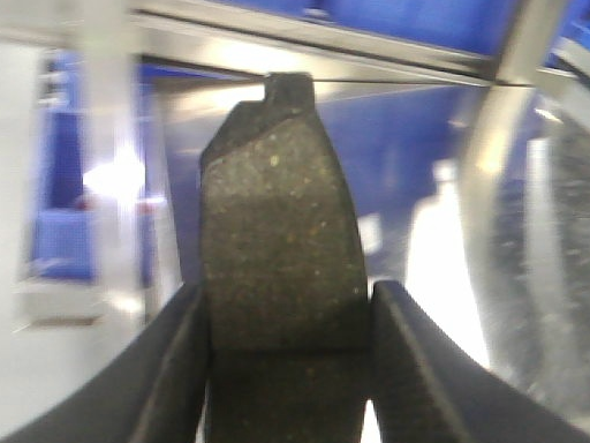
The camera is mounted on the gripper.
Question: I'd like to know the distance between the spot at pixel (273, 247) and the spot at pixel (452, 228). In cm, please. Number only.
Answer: 48.4

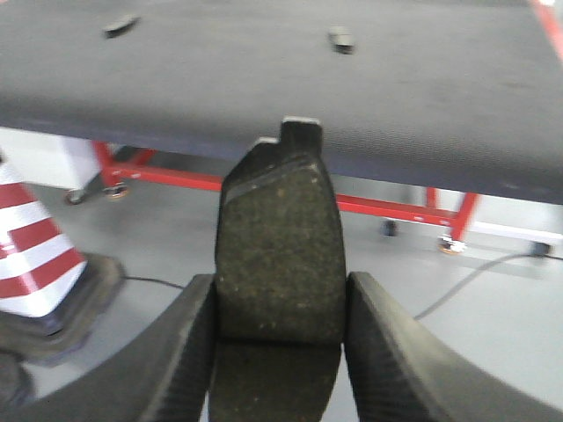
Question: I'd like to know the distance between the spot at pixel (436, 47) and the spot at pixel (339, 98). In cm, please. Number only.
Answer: 27.9

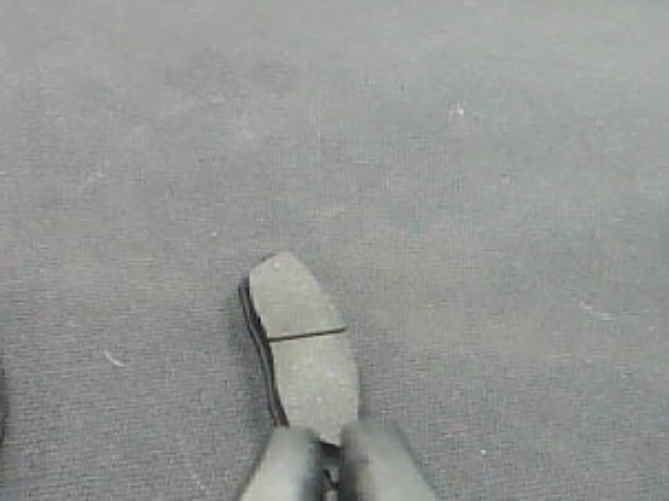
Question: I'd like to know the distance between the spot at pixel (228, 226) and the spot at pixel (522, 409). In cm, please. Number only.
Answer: 15.1

